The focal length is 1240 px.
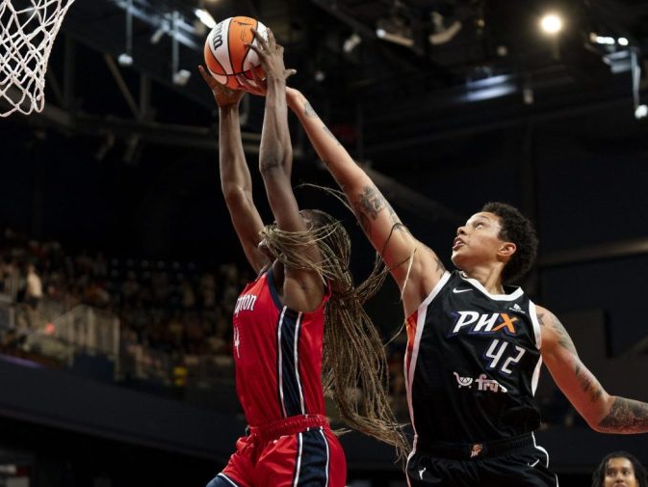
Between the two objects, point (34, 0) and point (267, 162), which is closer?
point (267, 162)

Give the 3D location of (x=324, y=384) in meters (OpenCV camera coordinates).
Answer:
(0.00, 0.63, 5.58)

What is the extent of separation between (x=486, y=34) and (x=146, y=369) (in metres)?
6.61

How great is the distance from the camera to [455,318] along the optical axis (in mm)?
4708

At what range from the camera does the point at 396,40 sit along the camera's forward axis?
1577 centimetres

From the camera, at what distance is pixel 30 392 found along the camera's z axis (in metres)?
15.4

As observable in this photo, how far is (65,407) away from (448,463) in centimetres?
1197

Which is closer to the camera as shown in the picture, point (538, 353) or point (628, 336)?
point (538, 353)

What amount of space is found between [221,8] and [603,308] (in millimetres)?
8868

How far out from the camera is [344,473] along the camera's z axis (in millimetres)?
5214

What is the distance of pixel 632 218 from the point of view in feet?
69.6

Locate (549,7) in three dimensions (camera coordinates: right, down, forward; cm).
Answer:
(268, -280, 1468)

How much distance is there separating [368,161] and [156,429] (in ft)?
18.0

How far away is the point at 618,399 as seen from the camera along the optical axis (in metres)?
5.07

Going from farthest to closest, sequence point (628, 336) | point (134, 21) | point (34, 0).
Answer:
1. point (628, 336)
2. point (134, 21)
3. point (34, 0)

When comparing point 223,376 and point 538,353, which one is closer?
point 538,353

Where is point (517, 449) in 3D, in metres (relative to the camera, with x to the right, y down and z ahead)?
(0.72, 0.76, 4.59)

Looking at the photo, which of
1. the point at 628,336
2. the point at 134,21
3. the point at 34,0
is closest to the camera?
the point at 34,0

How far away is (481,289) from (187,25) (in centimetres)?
1197

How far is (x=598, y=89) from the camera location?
17644 mm

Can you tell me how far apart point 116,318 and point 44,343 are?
156 centimetres

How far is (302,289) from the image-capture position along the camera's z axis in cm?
513

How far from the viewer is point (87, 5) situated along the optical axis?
15.3 metres
